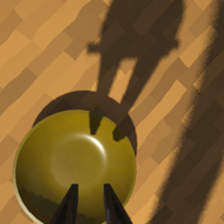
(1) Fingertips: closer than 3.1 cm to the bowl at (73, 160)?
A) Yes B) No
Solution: B)
